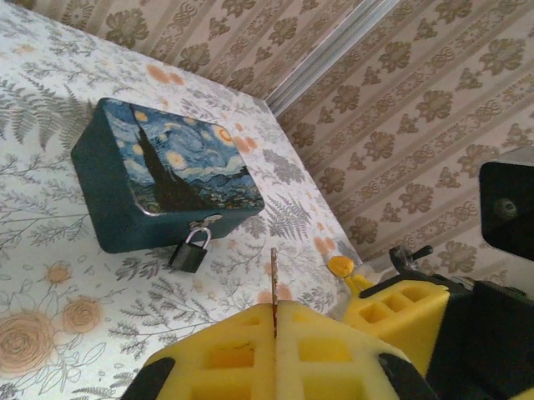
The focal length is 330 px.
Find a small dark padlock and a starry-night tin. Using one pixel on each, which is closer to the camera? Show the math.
Small dark padlock: at (188, 256), depth ≈ 33.3 cm
Starry-night tin: at (160, 172), depth ≈ 29.5 cm
Comparison: 29.5 < 33.3
Answer: starry-night tin
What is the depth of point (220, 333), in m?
0.07
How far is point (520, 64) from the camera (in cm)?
58.4
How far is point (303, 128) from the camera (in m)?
0.83
